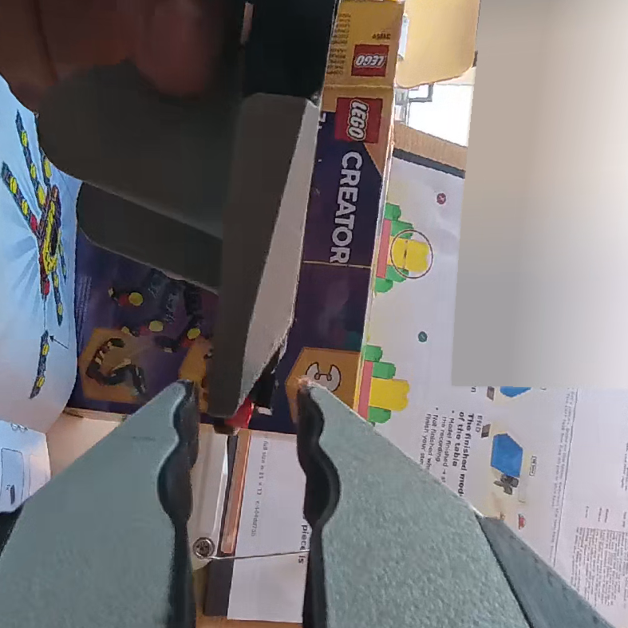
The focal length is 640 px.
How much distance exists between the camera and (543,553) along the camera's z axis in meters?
0.43

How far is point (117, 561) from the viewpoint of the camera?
3.10 inches

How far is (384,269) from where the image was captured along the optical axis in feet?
1.35

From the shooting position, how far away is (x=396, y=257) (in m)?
0.41

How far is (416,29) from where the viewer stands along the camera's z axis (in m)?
2.28

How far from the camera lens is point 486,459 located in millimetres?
417

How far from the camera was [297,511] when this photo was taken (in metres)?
0.36

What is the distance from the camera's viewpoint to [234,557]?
13.15 inches
